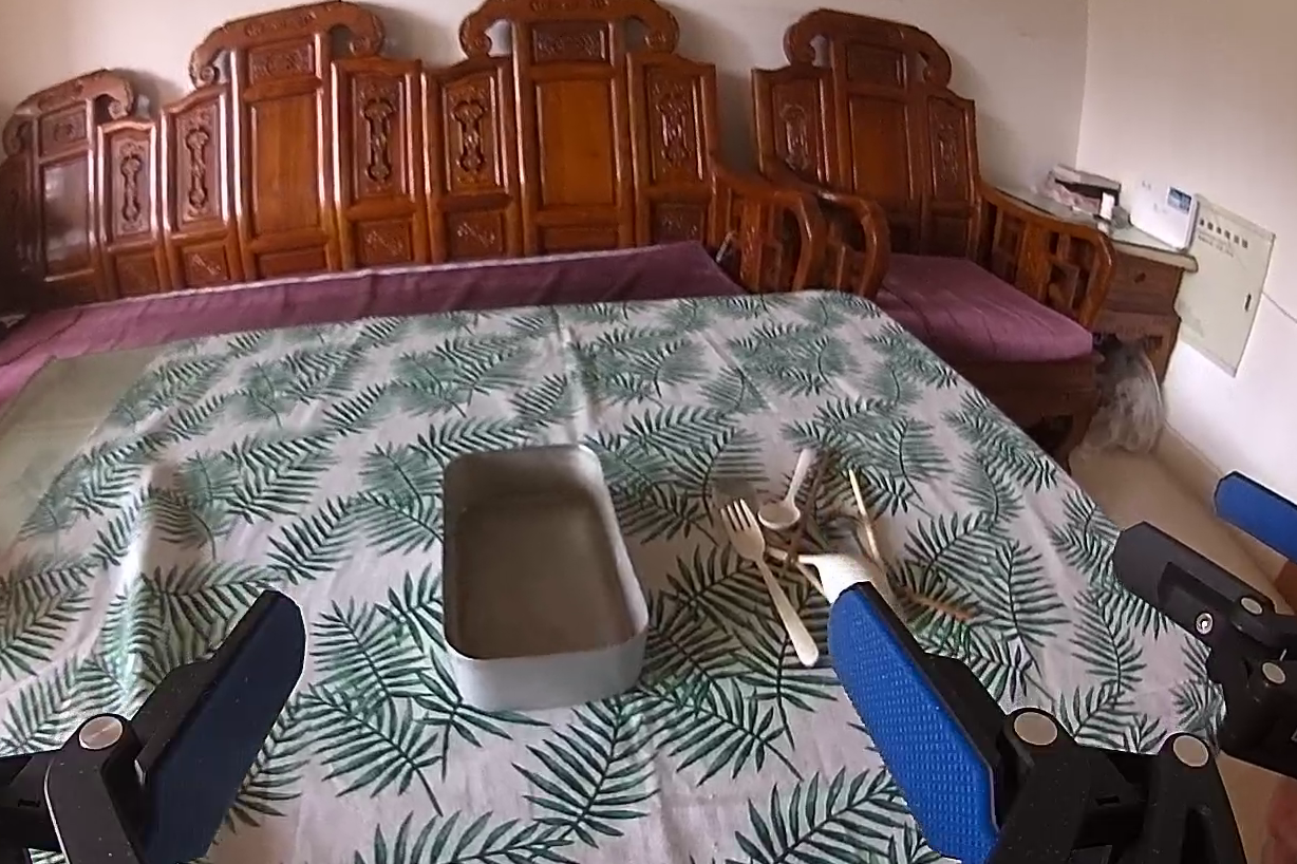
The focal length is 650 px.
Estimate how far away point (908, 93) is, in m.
1.427
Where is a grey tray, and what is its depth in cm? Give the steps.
Location: (546, 618)
Endpoints: (444, 588), (630, 567)
Apparent size = sqrt((630 - 444)^2 + (588 - 567)^2) = 187 px
Actual size ≈ 13.7 cm
Distance = focal length * actual size / apparent size = 650 * 13.7 / 187 = 47.6 cm
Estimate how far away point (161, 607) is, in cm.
41.0
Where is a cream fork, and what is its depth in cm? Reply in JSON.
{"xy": [739, 519], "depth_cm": 50.8}
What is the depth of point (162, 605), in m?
0.415
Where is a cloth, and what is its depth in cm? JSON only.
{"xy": [411, 857], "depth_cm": 28.0}
